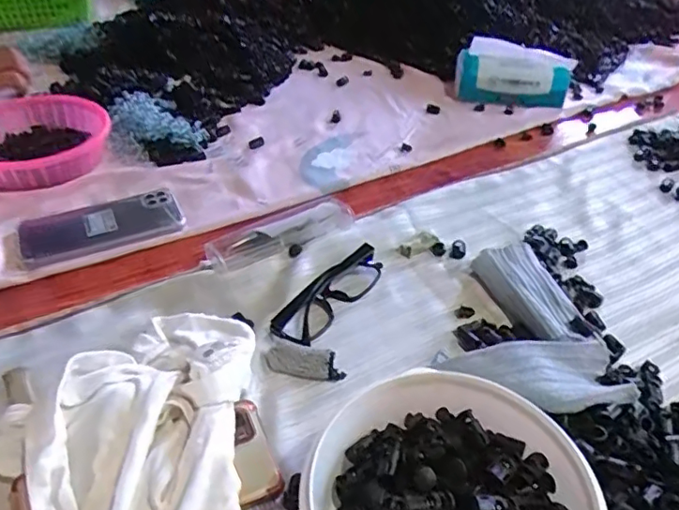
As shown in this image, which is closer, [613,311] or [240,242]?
[613,311]

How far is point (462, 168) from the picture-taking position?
74.3 centimetres

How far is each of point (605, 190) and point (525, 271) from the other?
0.769ft

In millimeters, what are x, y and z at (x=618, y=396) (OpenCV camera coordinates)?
(204, 103, 417)

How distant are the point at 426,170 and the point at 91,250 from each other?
42.0cm

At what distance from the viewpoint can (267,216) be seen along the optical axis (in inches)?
25.64

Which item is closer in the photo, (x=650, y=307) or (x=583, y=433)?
(x=583, y=433)

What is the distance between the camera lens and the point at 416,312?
0.532 metres

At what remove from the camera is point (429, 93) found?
92.5cm

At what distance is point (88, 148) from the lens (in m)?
0.862

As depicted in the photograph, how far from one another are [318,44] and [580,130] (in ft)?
2.083

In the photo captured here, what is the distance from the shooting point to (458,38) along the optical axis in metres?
0.947

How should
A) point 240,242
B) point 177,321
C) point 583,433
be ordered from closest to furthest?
1. point 583,433
2. point 177,321
3. point 240,242

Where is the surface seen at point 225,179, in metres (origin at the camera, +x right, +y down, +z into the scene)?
(-0.148, -0.098, 0.742)

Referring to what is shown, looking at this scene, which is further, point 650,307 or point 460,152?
point 460,152

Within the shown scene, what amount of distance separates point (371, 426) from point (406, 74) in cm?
74.2

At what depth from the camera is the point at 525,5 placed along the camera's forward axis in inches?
39.71

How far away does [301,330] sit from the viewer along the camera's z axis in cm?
51.9

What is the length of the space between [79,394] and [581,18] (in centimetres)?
103.6

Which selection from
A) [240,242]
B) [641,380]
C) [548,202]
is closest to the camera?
[641,380]

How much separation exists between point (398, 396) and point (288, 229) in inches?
10.77

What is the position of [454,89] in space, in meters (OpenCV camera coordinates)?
(0.181, -0.261, 0.900)

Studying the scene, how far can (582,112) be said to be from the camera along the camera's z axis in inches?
33.71
